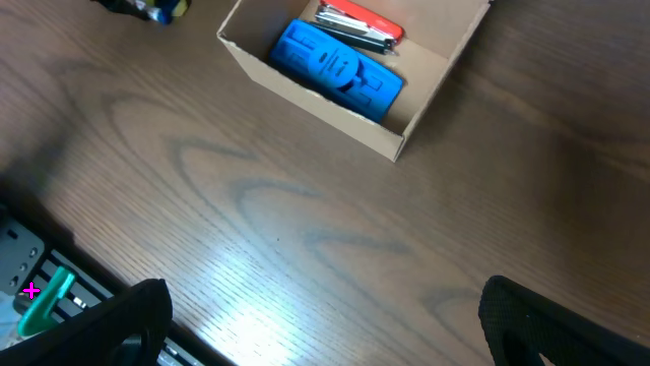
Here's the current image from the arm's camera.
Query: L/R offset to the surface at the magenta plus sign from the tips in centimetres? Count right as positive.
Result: -32.8
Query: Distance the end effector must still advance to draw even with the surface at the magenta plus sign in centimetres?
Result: 20.8
